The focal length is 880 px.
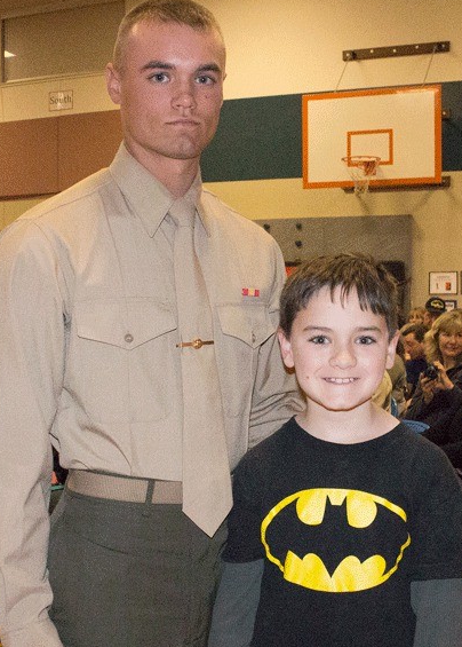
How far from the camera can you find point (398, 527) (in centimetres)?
168

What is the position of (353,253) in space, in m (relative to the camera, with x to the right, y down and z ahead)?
(0.27, -0.15, 1.93)

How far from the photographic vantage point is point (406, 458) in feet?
5.59

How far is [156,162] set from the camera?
6.67 ft

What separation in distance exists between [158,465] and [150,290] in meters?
0.38

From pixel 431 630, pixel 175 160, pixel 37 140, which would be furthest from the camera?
pixel 37 140

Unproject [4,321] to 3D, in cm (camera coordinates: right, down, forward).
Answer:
(-45, 0, 174)

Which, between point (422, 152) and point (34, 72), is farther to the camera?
point (34, 72)

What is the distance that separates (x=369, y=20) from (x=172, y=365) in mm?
11751

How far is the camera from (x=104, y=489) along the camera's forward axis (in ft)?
5.87

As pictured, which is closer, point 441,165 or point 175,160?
point 175,160

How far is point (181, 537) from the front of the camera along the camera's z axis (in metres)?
1.83

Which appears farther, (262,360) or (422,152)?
(422,152)

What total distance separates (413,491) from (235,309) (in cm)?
60

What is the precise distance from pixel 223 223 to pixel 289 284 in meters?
0.37

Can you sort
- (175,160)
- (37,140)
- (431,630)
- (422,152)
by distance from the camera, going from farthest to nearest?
1. (37,140)
2. (422,152)
3. (175,160)
4. (431,630)

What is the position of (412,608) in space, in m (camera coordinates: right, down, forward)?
(0.35, 0.55, 1.69)

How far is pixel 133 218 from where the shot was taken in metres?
1.97

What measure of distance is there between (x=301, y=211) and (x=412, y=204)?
1.69m

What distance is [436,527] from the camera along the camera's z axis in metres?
1.66

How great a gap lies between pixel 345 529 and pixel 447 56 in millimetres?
11609

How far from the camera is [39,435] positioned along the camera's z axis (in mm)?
1736

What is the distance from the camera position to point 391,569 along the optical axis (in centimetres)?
167
